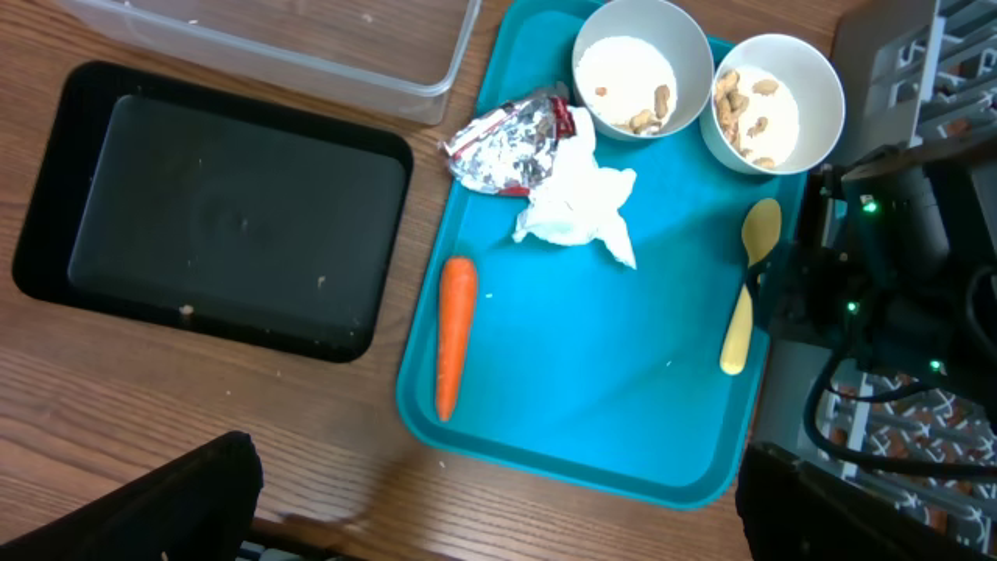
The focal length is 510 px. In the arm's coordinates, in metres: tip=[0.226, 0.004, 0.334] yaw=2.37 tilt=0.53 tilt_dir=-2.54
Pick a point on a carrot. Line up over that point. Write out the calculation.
Carrot: pixel (458, 281)
Going straight down, the gripper lands at: (453, 346)
Error right in the image ≈ 0.003 m
Error up in the image ≈ 0.053 m
Image right, in the arm's axes = (cos(yaw), sin(yaw)) = (cos(2.37), sin(2.37)) = (-0.717, 0.697)
Image up, in the arm's axes = (-sin(yaw), cos(yaw)) = (-0.697, -0.717)
Move = error right × image right + error up × image up = 0.003 × (-0.717, 0.697) + 0.053 × (-0.697, -0.717) = (-0.039, -0.036) m
New position = tip + move = (0.226, 0.004) + (-0.039, -0.036) = (0.187, -0.032) m
Length of the move = √((-0.039)² + (-0.036)²) = 0.053 m
Lined up before moving (within 0.02 m)? 0.053 ≥ 0.02, so no
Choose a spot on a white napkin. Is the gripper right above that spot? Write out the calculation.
White napkin: pixel (572, 217)
Going straight down, the gripper lands at: (453, 346)
Error right in the image ≈ 0.095 m
Error up in the image ≈ 0.106 m
Image right, in the arm's axes = (cos(yaw), sin(yaw)) = (cos(2.37), sin(2.37)) = (-0.717, 0.697)
Image up, in the arm's axes = (-sin(yaw), cos(yaw)) = (-0.697, -0.717)
Move = error right × image right + error up × image up = 0.095 × (-0.717, 0.697) + 0.106 × (-0.697, -0.717) = (-0.142, -0.010) m
New position = tip + move = (0.226, 0.004) + (-0.142, -0.010) = (0.084, -0.006) m
Length of the move = √((-0.142)² + (-0.010)²) = 0.142 m
Lined up (within 0.02 m)? 0.142 ≥ 0.02, so no
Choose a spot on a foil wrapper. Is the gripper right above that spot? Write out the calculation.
Foil wrapper: pixel (500, 150)
Going straight down, the gripper lands at: (453, 346)
Error right in the image ≈ 0.035 m
Error up in the image ≈ 0.160 m
Image right, in the arm's axes = (cos(yaw), sin(yaw)) = (cos(2.37), sin(2.37)) = (-0.717, 0.697)
Image up, in the arm's axes = (-sin(yaw), cos(yaw)) = (-0.697, -0.717)
Move = error right × image right + error up × image up = 0.035 × (-0.717, 0.697) + 0.160 × (-0.697, -0.717) = (-0.137, -0.090) m
New position = tip + move = (0.226, 0.004) + (-0.137, -0.090) = (0.089, -0.086) m
Length of the move = √((-0.137)² + (-0.090)²) = 0.164 m
Lined up (within 0.02 m)? 0.164 ≥ 0.02, so no
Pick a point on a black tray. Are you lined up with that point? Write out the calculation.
Black tray: pixel (212, 218)
Going straight down, the gripper lands at: (453, 346)
Error right in the image ≈ -0.202 m
Error up in the image ≈ 0.102 m
Image right, in the arm's axes = (cos(yaw), sin(yaw)) = (cos(2.37), sin(2.37)) = (-0.717, 0.697)
Image up, in the arm's axes = (-sin(yaw), cos(yaw)) = (-0.697, -0.717)
Move = error right × image right + error up × image up = -0.202 × (-0.717, 0.697) + 0.102 × (-0.697, -0.717) = (0.074, -0.214) m
New position = tip + move = (0.226, 0.004) + (0.074, -0.214) = (0.300, -0.210) m
Length of the move = √(0.074² + (-0.214)²) = 0.226 m
Lined up (within 0.02 m)? 0.226 ≥ 0.02, so no
